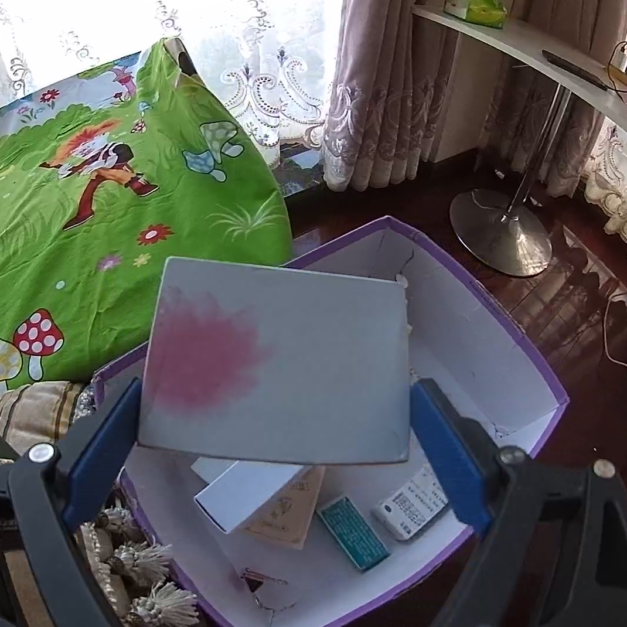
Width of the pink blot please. The pink blot is approximately 0.036 m in width.
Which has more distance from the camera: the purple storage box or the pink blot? Depth comparison of the pink blot and the purple storage box: the farther is the purple storage box.
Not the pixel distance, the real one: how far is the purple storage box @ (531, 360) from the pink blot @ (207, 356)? The purple storage box and the pink blot sit about 0.270 m from each other.
